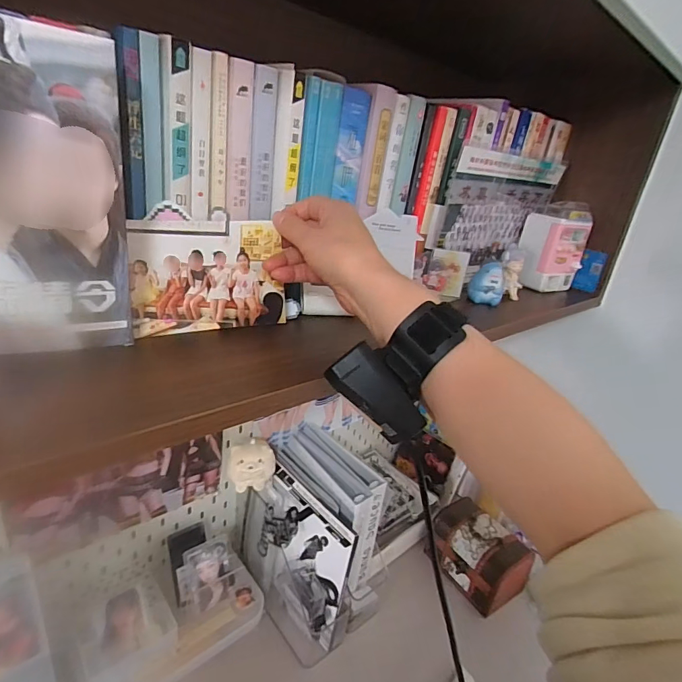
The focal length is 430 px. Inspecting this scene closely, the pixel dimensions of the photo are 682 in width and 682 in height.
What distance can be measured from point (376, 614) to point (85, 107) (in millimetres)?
702

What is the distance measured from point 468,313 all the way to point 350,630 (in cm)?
48.6

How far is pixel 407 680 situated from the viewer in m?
0.576

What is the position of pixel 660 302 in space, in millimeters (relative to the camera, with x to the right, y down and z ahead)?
(349, -42, 466)

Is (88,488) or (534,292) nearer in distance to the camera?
(88,488)

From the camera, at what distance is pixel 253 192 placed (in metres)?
0.373

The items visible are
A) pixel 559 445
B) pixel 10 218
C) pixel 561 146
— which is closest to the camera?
pixel 559 445

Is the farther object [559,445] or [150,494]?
[150,494]

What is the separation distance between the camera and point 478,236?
1.869 ft

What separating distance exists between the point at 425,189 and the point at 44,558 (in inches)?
24.69

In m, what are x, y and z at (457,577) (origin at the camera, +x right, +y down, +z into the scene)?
(0.196, 0.397, 0.717)

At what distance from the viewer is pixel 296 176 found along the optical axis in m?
0.388

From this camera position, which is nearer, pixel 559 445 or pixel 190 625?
pixel 559 445

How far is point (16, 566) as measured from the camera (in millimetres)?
434

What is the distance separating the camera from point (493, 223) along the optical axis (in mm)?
578

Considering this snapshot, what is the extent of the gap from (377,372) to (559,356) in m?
0.476

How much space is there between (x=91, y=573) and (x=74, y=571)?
0.079ft

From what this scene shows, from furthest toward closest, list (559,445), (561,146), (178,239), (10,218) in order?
(561,146) > (178,239) > (10,218) > (559,445)

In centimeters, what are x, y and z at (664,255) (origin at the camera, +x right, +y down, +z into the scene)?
(37.0, -9.8, 48.8)

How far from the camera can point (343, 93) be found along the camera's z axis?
1.279ft

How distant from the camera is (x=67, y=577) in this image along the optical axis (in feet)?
1.770

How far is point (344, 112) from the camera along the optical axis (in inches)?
15.77

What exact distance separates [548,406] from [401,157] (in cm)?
33.2
